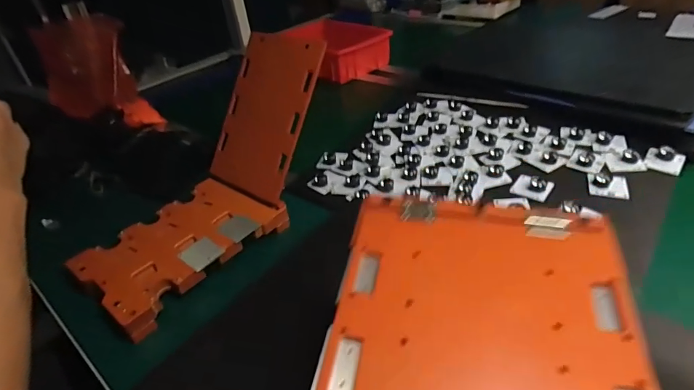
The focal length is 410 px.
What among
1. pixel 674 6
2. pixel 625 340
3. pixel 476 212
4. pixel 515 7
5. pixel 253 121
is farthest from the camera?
pixel 674 6

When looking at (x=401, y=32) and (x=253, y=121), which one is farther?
(x=401, y=32)

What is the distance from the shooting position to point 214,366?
473 mm

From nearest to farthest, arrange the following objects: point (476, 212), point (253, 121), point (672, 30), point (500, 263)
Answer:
point (500, 263) → point (476, 212) → point (253, 121) → point (672, 30)

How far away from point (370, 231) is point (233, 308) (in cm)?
30.2

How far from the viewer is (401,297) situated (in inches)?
9.54

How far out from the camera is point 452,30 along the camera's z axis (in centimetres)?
140.8

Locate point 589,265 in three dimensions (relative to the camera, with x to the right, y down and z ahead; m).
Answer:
(0.146, 0.042, 0.246)

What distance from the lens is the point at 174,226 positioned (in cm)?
57.5

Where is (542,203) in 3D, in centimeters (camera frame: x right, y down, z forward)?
(26.8, 1.1, 56.1)

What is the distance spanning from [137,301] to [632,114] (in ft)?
2.428

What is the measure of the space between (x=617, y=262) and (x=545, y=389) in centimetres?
9.8

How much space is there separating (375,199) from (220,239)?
312mm

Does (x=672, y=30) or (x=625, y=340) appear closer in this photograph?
(x=625, y=340)

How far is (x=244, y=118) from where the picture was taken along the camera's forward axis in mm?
613

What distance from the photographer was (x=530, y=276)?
0.807 ft

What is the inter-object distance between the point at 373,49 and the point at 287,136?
0.581 metres

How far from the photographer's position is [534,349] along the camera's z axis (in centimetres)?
21.5

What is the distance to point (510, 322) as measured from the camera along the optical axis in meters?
0.228

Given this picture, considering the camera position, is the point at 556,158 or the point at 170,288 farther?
the point at 556,158

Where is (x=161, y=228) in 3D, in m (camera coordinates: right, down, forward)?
(-0.260, 0.048, 0.574)

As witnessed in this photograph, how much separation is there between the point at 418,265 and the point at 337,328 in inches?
2.59

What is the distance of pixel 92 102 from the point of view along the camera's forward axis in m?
0.863
